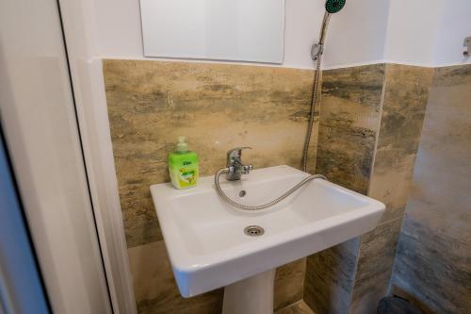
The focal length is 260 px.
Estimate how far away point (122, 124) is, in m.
0.785
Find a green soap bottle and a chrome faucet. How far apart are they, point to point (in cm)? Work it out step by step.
Green soap bottle: at (183, 166), depth: about 80.9 cm
Chrome faucet: at (236, 164), depth: about 88.9 cm
Difference across the image: about 16.8 cm
Depth difference = 88.9 - 80.9 = 8.0 cm
Distance = sqrt(difference across the image^2 + depth difference^2) = sqrt(16.8^2 + 8.0^2) = 18.6 cm
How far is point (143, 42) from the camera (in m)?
0.773
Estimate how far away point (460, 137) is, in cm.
86.7
